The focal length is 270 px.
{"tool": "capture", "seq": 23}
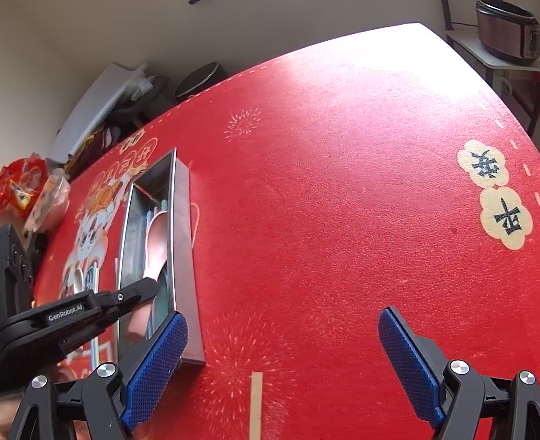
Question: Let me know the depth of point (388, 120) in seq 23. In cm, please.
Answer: 25.4 cm.

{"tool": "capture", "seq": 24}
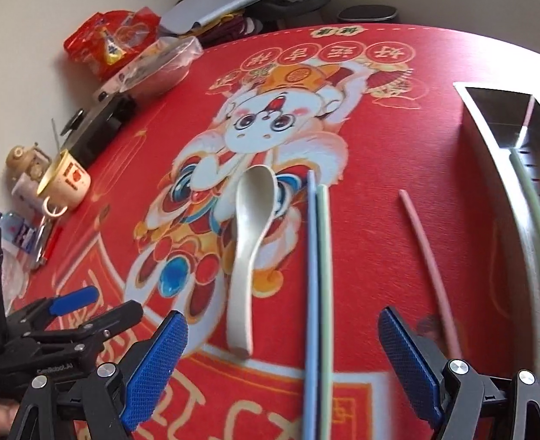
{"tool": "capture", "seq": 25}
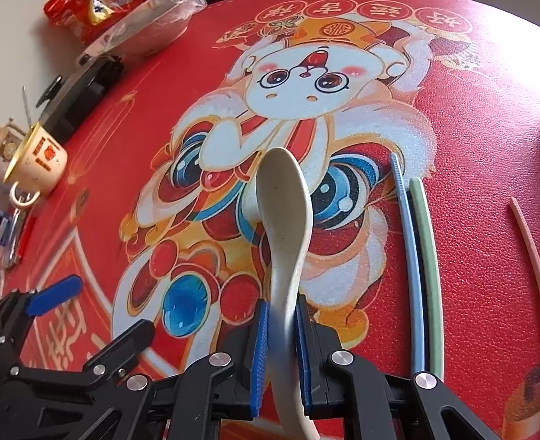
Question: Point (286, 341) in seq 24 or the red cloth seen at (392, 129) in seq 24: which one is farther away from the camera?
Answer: The red cloth seen at (392, 129) in seq 24.

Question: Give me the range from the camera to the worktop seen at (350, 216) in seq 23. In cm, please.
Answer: 21.7 cm.

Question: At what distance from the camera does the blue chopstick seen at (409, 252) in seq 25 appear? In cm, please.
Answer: 11.3 cm.

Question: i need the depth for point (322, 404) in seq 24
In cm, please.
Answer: 12.5 cm.

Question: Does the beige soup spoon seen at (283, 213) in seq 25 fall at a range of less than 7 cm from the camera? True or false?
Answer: False.

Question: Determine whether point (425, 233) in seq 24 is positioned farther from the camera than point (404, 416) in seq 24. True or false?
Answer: True.

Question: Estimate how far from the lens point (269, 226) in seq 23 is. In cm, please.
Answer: 25.2 cm.

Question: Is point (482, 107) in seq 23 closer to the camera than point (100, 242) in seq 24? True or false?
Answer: True.

